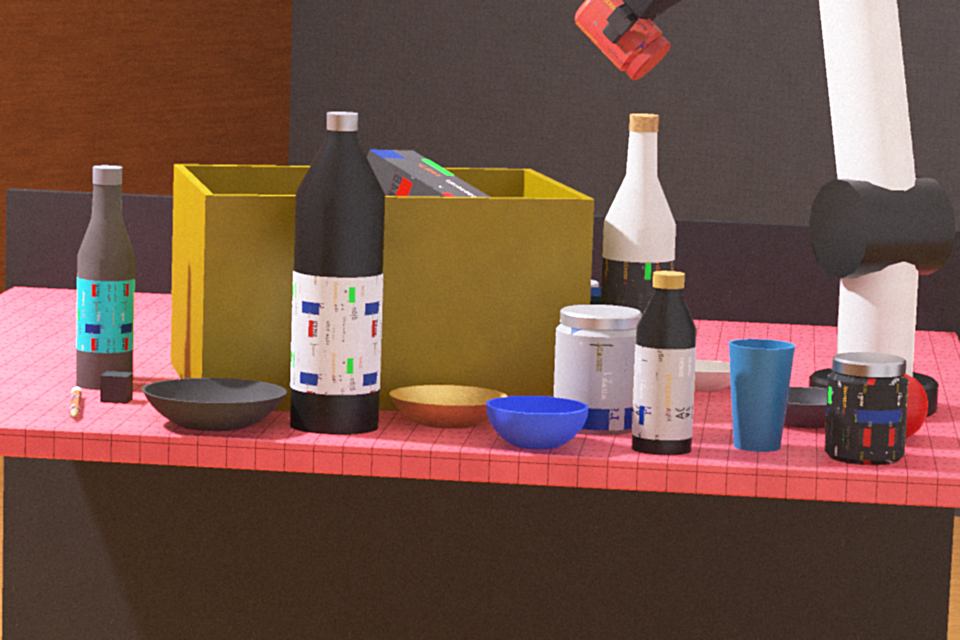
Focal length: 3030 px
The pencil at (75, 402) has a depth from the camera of 3.0 m.
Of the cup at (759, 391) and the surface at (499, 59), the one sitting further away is the surface at (499, 59).
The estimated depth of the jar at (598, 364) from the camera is 3.0 m.
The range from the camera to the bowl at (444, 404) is 3.1 m.
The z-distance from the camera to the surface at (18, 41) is 6.9 m.
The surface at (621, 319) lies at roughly 3.0 m from the camera.
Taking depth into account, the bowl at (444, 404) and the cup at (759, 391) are 0.3 m apart.
